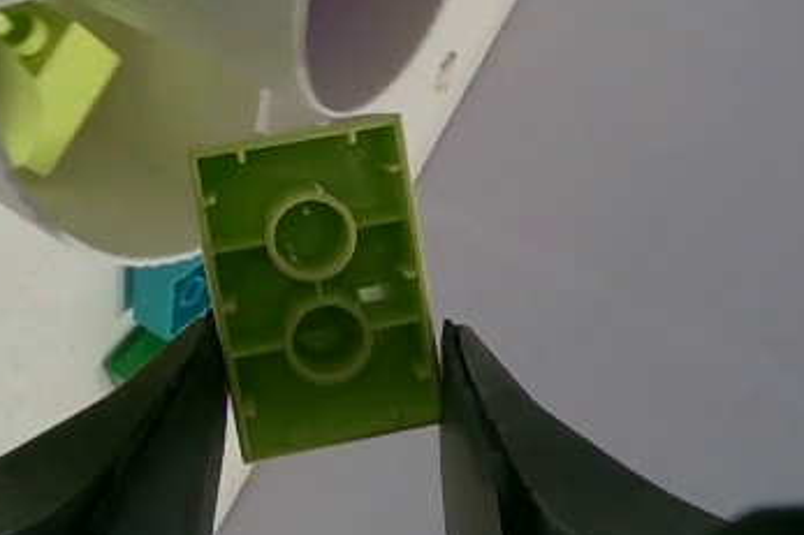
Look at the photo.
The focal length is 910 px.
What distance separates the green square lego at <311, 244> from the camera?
13.4 cm

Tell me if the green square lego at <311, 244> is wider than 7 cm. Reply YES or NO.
NO

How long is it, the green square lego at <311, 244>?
4.6 cm

